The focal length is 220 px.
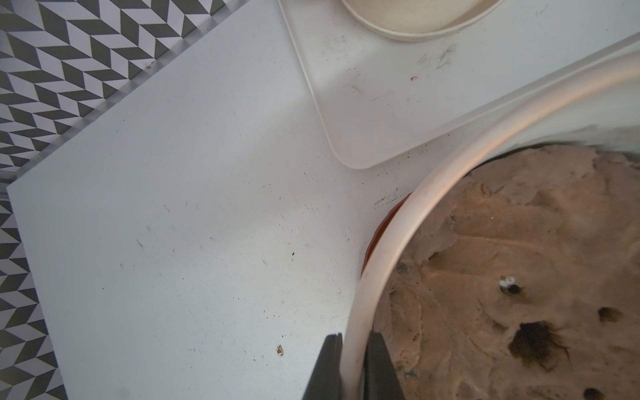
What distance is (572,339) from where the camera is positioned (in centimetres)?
10.2

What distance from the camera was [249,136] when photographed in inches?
10.29

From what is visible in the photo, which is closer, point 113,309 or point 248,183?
point 248,183

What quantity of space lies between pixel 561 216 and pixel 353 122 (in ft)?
0.57

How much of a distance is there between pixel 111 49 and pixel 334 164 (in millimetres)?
323

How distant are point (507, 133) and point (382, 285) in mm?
64

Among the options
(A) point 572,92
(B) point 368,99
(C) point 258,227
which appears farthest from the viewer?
(C) point 258,227

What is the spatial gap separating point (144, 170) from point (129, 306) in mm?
170

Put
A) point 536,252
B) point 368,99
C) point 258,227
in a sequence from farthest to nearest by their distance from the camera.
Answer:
point 258,227, point 368,99, point 536,252

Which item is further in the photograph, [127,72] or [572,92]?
[127,72]

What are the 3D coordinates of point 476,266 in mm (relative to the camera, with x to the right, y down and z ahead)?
(71, 26, 113)

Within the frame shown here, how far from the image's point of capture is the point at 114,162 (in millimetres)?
311

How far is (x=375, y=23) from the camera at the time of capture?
216 mm

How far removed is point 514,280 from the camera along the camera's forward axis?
0.11 metres

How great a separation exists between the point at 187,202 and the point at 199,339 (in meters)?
0.16

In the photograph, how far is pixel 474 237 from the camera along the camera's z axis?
0.372 feet

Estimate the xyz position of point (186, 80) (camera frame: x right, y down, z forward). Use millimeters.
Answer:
(-192, -159, 288)

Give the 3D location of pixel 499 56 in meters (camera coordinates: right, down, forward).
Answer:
(0.150, -0.134, 0.205)

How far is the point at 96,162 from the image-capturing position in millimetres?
318

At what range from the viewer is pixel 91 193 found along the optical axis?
1.044ft

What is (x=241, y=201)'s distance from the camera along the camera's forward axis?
0.26 meters

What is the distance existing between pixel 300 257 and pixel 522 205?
0.19 meters

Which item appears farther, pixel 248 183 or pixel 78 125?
pixel 78 125
